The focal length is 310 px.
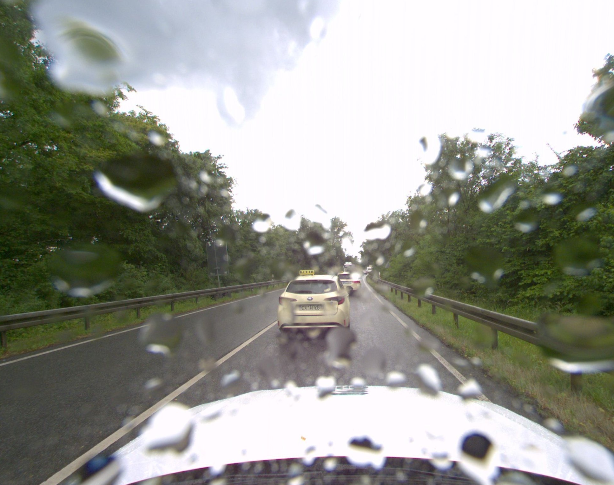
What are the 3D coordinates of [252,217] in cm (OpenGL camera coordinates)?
(-700, 319, -4214)

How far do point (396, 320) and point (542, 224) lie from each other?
224 inches

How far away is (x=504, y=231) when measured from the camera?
10906 mm

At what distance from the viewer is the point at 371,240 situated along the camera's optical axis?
58.6 m

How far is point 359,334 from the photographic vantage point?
709 cm

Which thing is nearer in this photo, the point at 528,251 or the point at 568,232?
the point at 568,232

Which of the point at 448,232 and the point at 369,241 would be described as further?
the point at 369,241

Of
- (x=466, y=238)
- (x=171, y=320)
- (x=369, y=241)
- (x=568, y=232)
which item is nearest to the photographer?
(x=568, y=232)

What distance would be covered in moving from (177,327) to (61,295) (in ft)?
15.4

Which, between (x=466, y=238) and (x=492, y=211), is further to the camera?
(x=466, y=238)

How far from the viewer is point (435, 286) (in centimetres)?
1899

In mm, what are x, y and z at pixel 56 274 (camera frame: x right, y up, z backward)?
(-8466, -1146, -11446)

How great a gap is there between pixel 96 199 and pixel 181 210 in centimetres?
385

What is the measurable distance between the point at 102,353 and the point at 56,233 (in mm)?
12284

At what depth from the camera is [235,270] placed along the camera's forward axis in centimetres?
2809

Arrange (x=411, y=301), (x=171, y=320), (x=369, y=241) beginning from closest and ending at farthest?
1. (x=171, y=320)
2. (x=411, y=301)
3. (x=369, y=241)

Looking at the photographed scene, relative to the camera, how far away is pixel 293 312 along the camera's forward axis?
6.82m

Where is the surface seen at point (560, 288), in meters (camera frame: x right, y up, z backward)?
(7.54, -1.32, -8.30)

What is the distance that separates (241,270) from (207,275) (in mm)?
5858

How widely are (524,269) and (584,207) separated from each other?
3.01m

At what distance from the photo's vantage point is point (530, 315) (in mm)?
8517

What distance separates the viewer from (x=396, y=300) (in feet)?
45.8

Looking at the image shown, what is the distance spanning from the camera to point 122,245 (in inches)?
738
